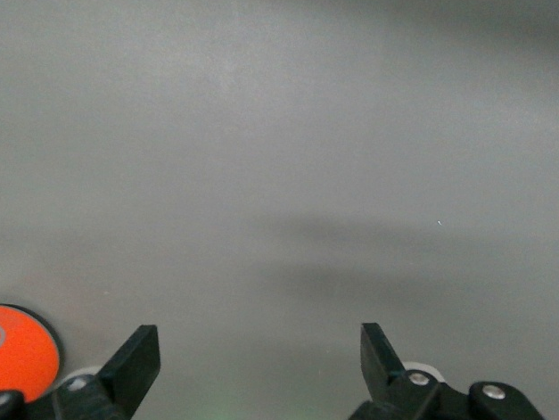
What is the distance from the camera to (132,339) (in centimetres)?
13.7

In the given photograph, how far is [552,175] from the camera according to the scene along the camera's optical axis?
0.513 metres

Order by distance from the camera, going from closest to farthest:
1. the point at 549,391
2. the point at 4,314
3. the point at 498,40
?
the point at 498,40
the point at 4,314
the point at 549,391

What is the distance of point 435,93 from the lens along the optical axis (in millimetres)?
490

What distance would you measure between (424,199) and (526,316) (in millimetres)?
276

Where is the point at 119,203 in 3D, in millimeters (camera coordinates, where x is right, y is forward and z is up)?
(-249, 537, 9)

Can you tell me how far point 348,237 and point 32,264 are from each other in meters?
0.515

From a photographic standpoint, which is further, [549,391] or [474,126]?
[549,391]

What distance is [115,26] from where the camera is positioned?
479mm

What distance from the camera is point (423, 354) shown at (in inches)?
23.12

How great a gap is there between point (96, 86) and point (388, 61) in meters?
0.416

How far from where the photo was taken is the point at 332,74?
0.488m

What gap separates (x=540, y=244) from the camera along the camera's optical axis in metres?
0.538

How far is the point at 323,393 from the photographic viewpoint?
61.0 cm

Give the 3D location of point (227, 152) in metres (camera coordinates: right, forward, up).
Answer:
(-0.077, 0.516, 0.086)

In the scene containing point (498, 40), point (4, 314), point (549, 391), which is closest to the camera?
point (498, 40)

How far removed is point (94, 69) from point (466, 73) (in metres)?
0.527

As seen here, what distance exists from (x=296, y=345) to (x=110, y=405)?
1.742ft

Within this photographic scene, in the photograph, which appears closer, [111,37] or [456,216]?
[111,37]

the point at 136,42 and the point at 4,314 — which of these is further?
the point at 4,314

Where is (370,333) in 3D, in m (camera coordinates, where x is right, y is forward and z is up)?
(0.037, 0.137, -0.050)

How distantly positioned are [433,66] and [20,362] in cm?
77.4

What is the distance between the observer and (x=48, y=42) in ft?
1.593
